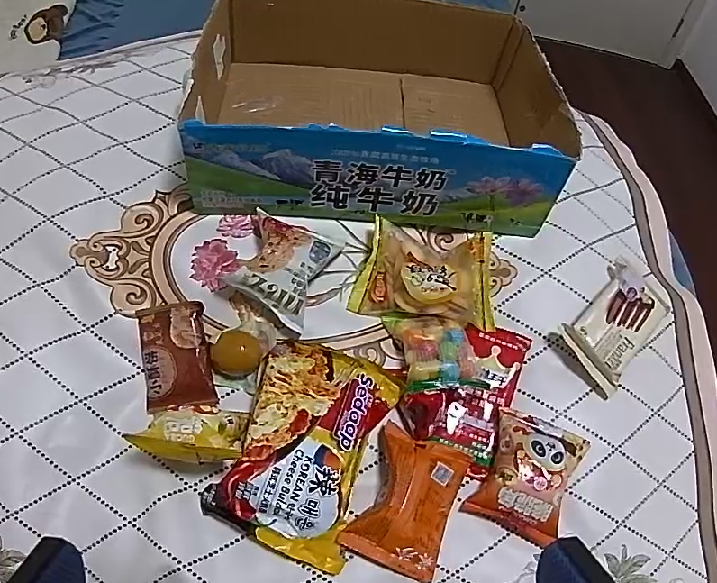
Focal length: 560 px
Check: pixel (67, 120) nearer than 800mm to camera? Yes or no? Yes
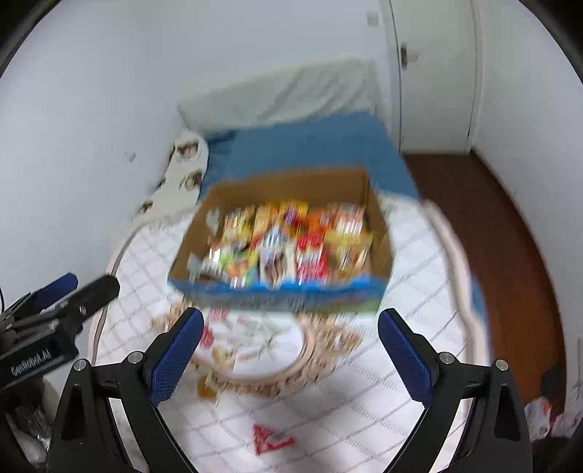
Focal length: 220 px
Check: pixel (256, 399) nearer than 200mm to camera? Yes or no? No
